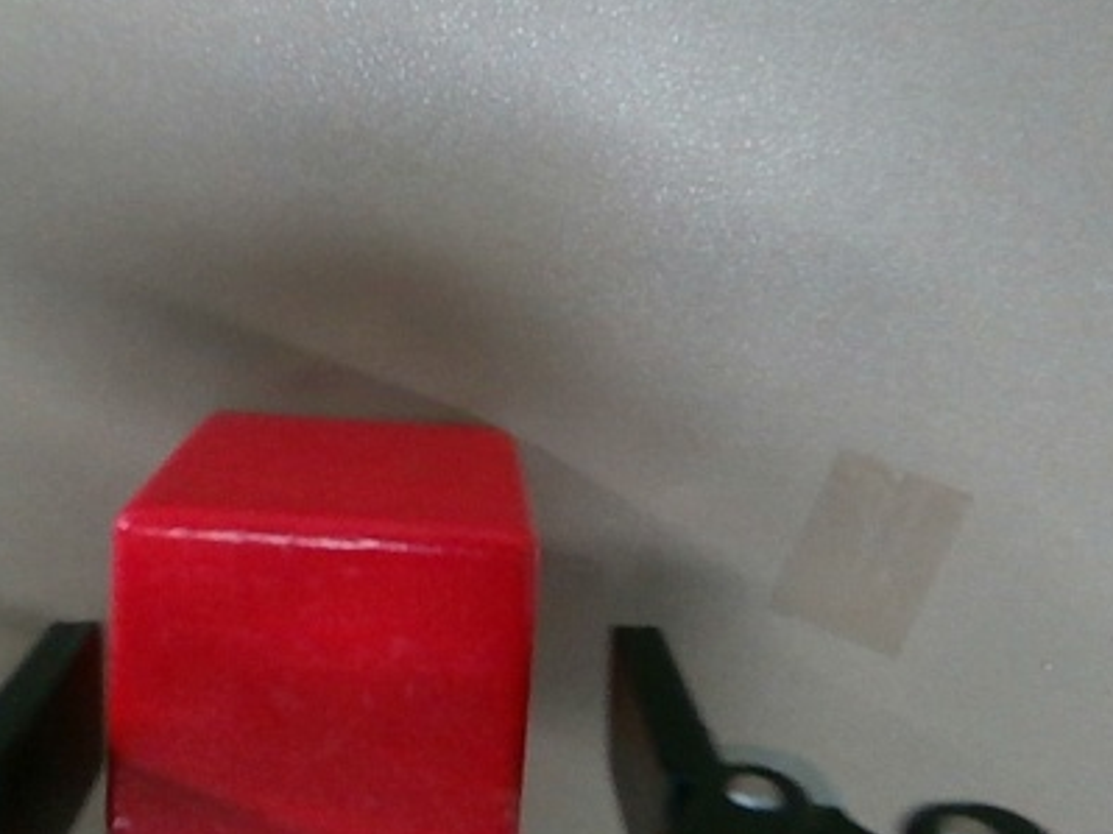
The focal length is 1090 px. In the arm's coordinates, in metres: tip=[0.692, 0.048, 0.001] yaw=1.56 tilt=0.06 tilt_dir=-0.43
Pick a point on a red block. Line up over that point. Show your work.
Red block: at (319, 645)
Spot straight below the gripper: (356, 669)
Error right in the image ~ 0.000 m
Error up in the image ~ 0.026 m
Image right, in the arm's axes = (cos(yaw), sin(yaw)) = (cos(1.56), sin(1.56)) = (0.011, 1.000)
Image up, in the arm's axes = (-sin(yaw), cos(yaw)) = (-1.000, 0.011)
Move = error right * image right + error up * image up = 0.000 * (0.011, 1.000) + 0.026 * (-1.000, 0.011) = (-0.026, 0.000) m
New position = tip + move = (0.692, 0.048) + (-0.026, 0.000) = (0.666, 0.048) m
Length of the move = sqrt((-0.026)**2 + 0.000**2) = 0.026 m
Lined up before the move (within 0.02 m)? 0.026 >= 0.02, so no
